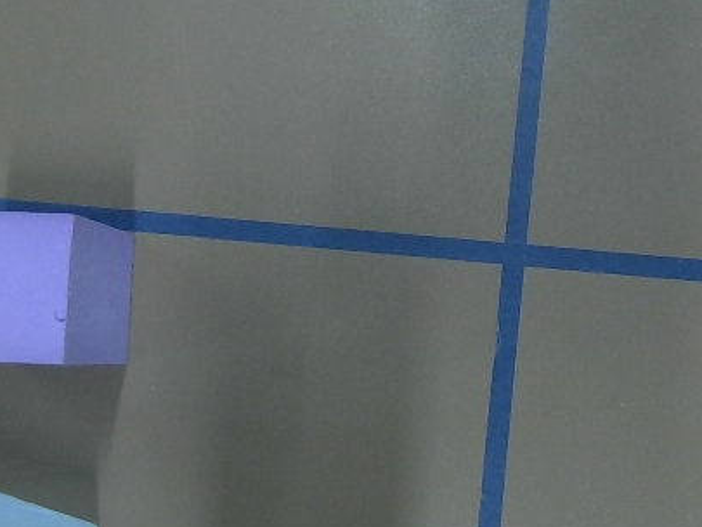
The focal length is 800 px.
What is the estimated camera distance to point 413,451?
36.0cm

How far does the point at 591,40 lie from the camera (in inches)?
14.59

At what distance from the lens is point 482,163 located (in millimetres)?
371

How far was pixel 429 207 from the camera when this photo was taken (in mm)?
372

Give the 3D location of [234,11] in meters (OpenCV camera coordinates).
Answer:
(-0.056, -0.122, 0.395)

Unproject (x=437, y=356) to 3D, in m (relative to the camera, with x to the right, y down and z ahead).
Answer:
(0.040, 0.043, 0.363)

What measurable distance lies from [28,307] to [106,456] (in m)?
0.089

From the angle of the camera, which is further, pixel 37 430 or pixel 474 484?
pixel 37 430

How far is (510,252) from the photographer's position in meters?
0.364

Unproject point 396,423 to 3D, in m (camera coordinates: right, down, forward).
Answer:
(0.021, 0.073, 0.362)

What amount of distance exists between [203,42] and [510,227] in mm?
172

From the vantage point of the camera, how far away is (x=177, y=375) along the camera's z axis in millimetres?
378

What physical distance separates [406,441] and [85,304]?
0.151 meters

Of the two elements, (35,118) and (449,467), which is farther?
(35,118)

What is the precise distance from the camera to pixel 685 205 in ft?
1.169

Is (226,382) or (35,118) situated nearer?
(226,382)

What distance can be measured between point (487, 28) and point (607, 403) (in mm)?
183

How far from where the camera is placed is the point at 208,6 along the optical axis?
0.397 metres

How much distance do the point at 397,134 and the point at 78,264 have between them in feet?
0.499

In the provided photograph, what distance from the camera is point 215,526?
1.207 ft

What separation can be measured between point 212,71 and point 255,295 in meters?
0.110
